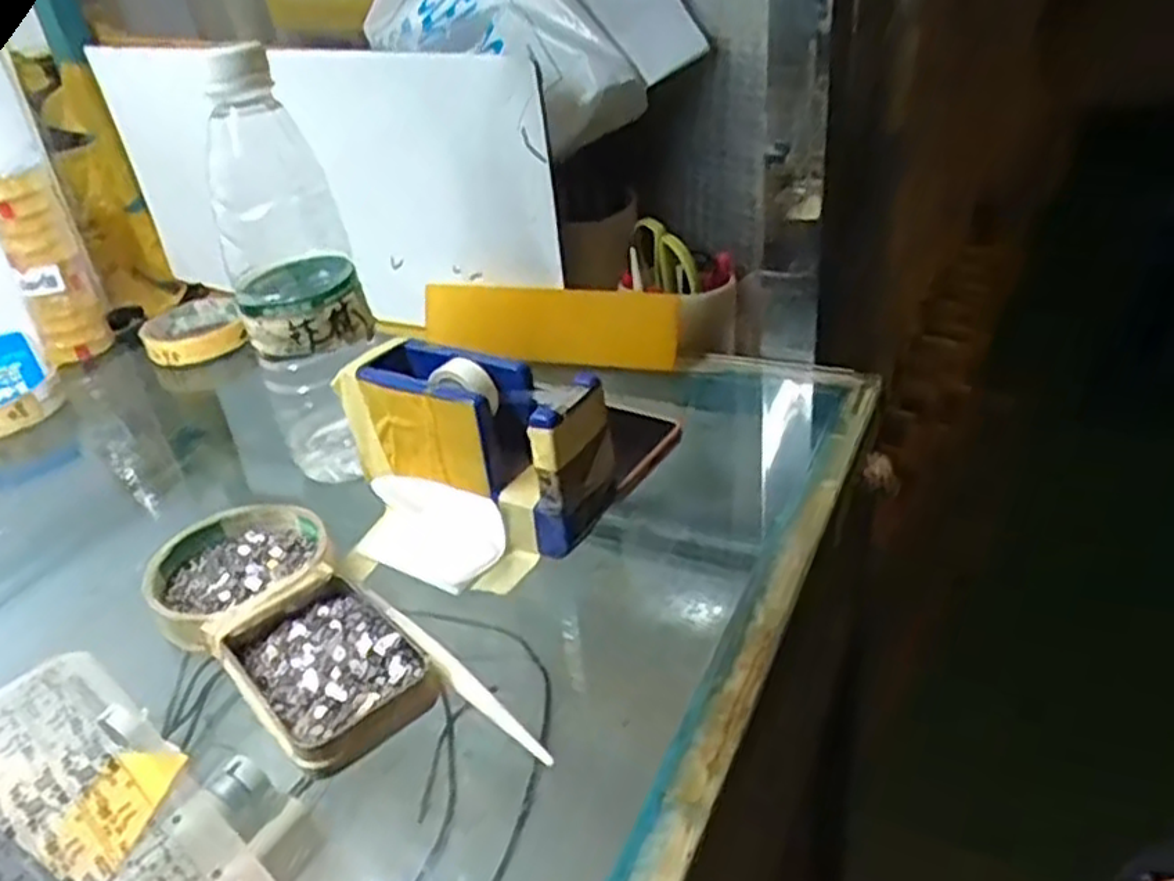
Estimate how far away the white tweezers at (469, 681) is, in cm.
35.2
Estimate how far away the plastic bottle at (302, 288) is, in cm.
45.1
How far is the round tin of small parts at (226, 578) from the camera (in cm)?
41.0
